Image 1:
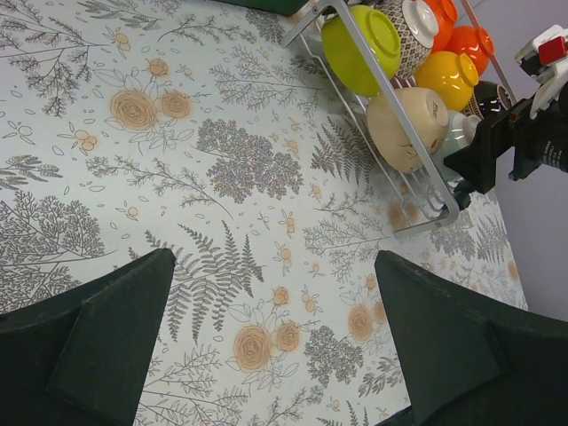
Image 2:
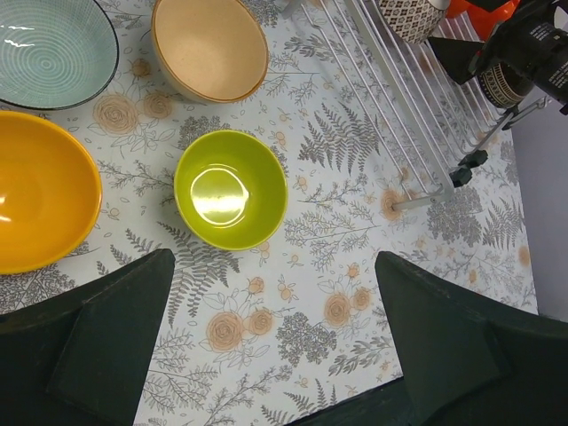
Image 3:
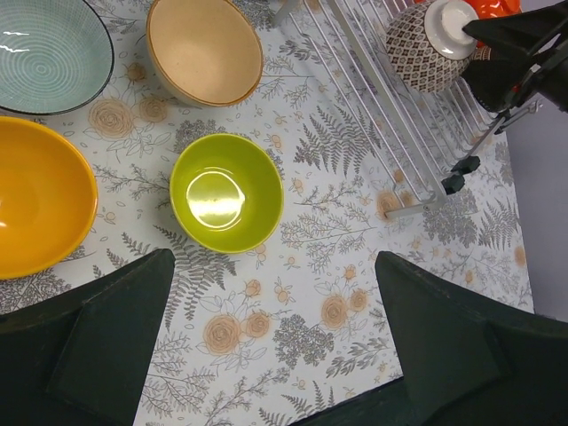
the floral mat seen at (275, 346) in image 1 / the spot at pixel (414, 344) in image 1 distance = 24 centimeters
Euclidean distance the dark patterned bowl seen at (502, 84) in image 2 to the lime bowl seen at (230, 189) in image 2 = 47 centimeters
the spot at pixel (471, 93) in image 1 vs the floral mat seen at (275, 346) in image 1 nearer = the floral mat seen at (275, 346) in image 1
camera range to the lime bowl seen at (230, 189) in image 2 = 37 centimeters
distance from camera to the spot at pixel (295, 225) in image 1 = 38 centimeters
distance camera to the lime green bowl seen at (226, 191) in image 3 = 37 centimeters
